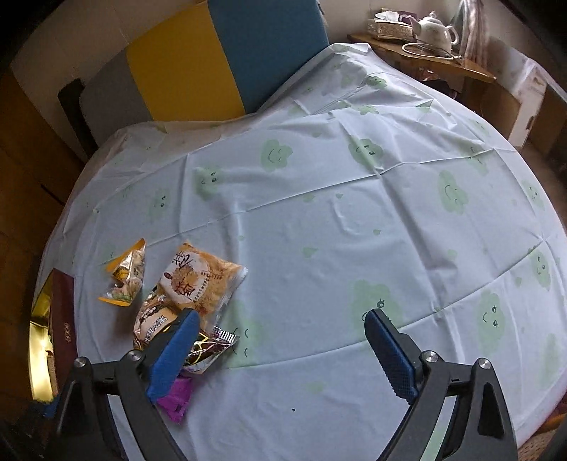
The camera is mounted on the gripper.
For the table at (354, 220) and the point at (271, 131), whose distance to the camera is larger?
the point at (271, 131)
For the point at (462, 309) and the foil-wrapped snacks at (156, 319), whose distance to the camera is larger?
the foil-wrapped snacks at (156, 319)
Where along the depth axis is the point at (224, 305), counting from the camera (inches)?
7.9 inches
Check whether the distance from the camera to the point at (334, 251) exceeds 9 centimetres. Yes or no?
yes
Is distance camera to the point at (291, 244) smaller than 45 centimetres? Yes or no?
yes
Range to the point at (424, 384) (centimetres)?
5.2 centimetres
